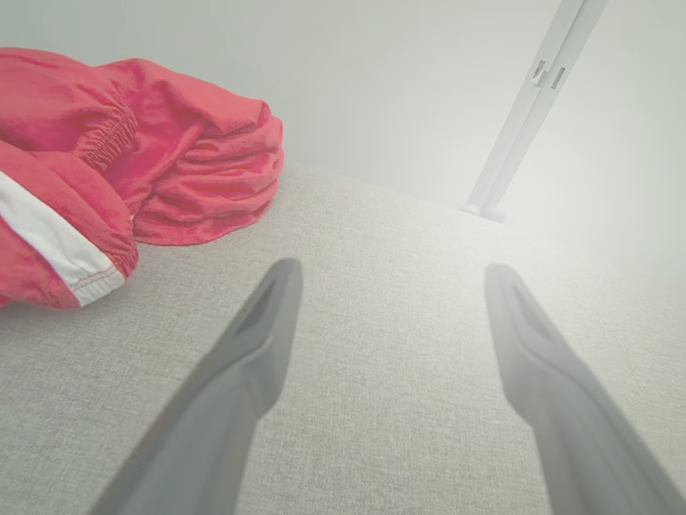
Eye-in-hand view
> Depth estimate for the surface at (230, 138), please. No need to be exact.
Roughly 12in
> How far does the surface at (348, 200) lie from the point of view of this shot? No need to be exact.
Roughly 16in
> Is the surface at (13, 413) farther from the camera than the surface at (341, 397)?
Nope
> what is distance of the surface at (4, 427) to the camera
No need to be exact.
Roughly 7in
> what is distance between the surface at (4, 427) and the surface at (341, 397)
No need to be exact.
Roughly 6in
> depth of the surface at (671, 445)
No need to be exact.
Roughly 10in
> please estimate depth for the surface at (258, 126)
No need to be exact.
Roughly 13in
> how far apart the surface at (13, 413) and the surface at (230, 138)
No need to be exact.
Roughly 8in
